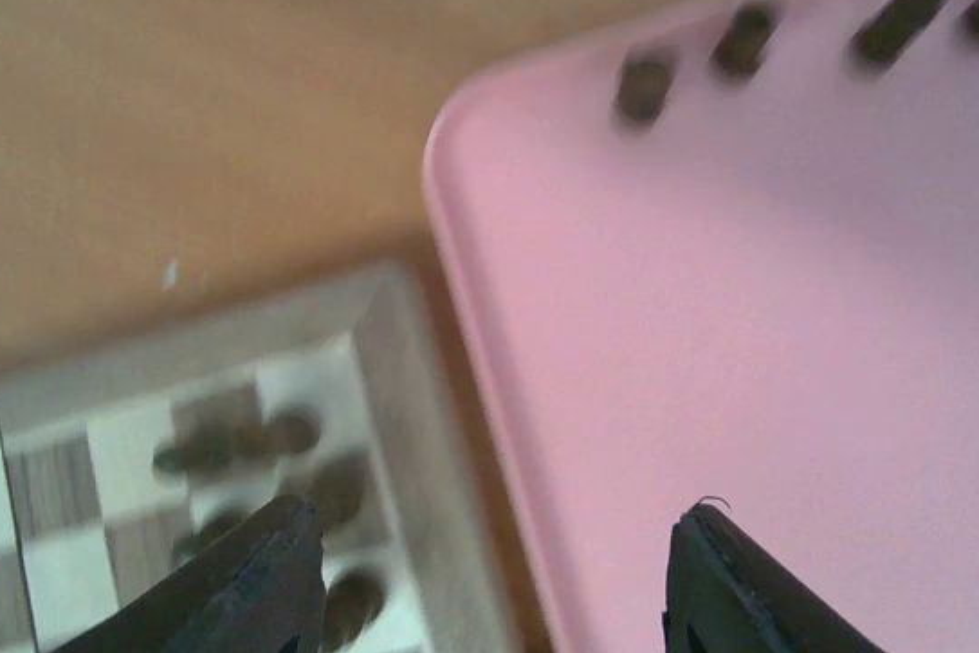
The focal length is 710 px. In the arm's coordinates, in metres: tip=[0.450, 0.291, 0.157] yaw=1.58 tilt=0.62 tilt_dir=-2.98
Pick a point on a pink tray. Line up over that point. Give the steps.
Pink tray: pixel (786, 300)
Spot straight below the gripper: (547, 463)
Gap right in the image ~ 0.078 m
Gap up in the image ~ 0.053 m
Image right, in the arm's axes = (cos(yaw), sin(yaw)) = (cos(1.58), sin(1.58)) = (-0.009, 1.000)
Image up, in the arm's axes = (-sin(yaw), cos(yaw)) = (-1.000, -0.009)
Move = gap right * image right + gap up * image up = 0.078 * (-0.009, 1.000) + 0.053 * (-1.000, -0.009) = (-0.054, 0.078) m
New position = tip + move = (0.450, 0.291) + (-0.054, 0.078) = (0.396, 0.369) m
Distance to move = sqrt((-0.054)**2 + 0.078**2) = 0.095 m
Already lined up (within 0.02 m)? 0.095 >= 0.02, so no
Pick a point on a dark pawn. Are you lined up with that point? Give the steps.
Dark pawn: pixel (882, 40)
Spot straight below the gripper: (547, 463)
Gap right in the image ~ 0.107 m
Gap up in the image ~ 0.134 m
Image right, in the arm's axes = (cos(yaw), sin(yaw)) = (cos(1.58), sin(1.58)) = (-0.009, 1.000)
Image up, in the arm's axes = (-sin(yaw), cos(yaw)) = (-1.000, -0.009)
Move = gap right * image right + gap up * image up = 0.107 * (-0.009, 1.000) + 0.134 * (-1.000, -0.009) = (-0.135, 0.106) m
New position = tip + move = (0.450, 0.291) + (-0.135, 0.106) = (0.315, 0.397) m
Distance to move = sqrt((-0.135)**2 + 0.106**2) = 0.172 m
Lined up (within 0.02 m)? 0.172 >= 0.02, so no
